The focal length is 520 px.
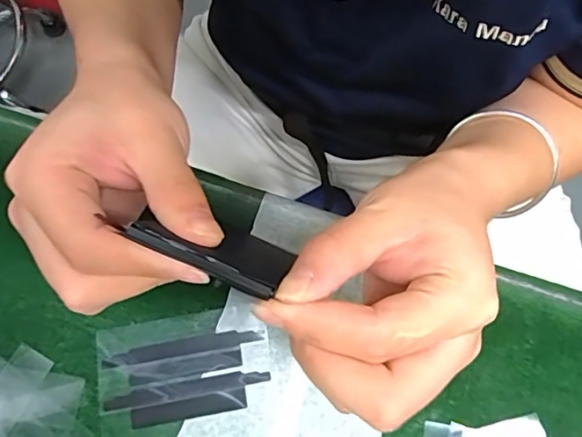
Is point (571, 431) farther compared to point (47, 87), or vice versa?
point (47, 87)

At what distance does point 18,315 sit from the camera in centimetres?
27.6

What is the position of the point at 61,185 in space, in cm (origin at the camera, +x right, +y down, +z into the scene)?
(-7.8, -1.3, 18.5)

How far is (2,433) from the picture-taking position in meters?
0.265

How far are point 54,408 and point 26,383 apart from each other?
1.8 cm

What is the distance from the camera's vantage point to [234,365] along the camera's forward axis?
265 millimetres

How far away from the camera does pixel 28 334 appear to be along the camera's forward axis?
0.899 feet

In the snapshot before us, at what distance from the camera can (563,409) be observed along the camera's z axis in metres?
0.249

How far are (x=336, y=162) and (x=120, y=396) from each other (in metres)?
0.284

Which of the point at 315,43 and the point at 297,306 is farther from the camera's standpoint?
the point at 315,43

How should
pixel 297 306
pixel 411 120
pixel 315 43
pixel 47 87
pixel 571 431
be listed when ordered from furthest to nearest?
pixel 47 87, pixel 411 120, pixel 315 43, pixel 571 431, pixel 297 306

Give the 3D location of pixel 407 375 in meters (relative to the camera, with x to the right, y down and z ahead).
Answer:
(0.038, 0.049, 0.169)

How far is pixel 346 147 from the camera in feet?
1.522

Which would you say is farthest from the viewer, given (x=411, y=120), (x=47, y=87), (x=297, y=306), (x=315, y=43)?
(x=47, y=87)

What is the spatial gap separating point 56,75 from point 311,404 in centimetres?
107.4

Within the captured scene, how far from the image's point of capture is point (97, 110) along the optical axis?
0.201m

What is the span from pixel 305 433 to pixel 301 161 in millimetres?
303

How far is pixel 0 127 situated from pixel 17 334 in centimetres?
11.1

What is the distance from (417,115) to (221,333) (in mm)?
196

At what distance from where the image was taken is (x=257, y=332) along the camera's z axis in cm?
26.6

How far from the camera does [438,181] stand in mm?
207

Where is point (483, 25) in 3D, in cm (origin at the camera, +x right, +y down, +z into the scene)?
(9.5, -9.5, 23.7)
